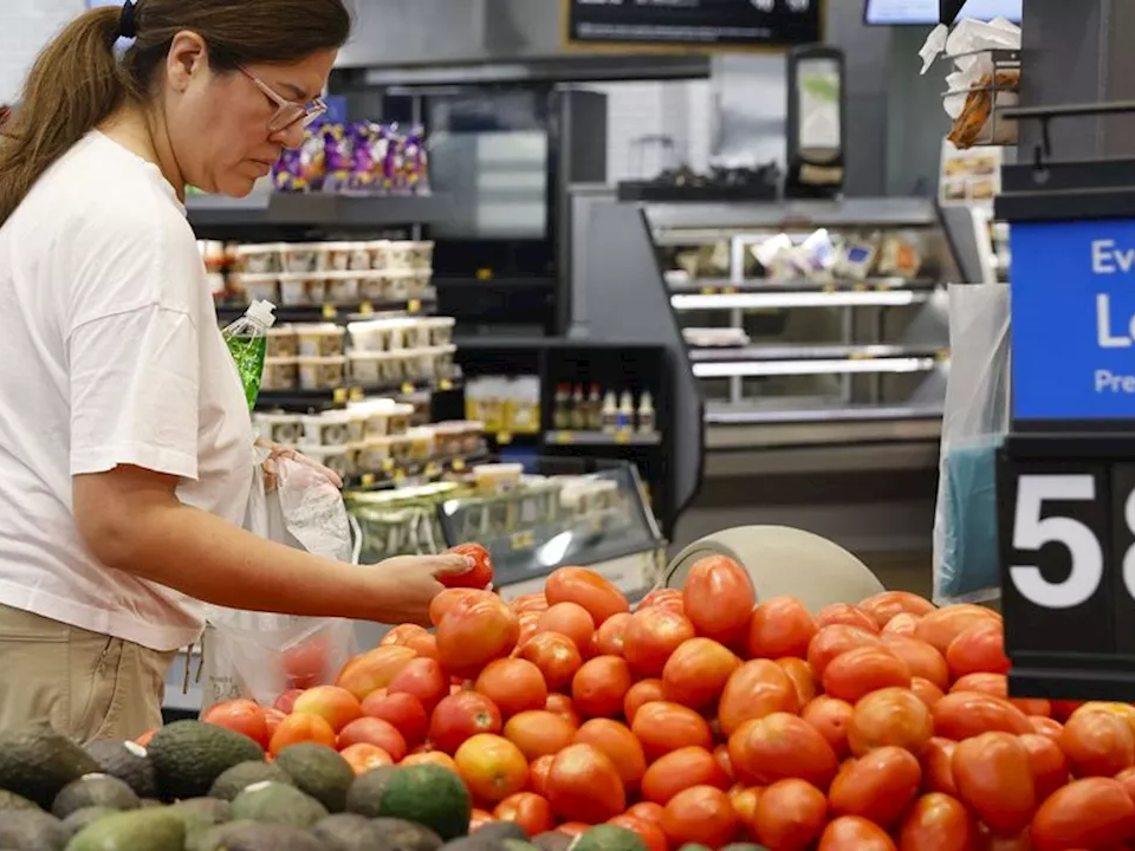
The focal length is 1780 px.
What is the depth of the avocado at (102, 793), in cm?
149.5
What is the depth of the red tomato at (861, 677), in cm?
173.5
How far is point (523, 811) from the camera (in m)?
1.710
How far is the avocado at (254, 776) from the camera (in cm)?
156.0
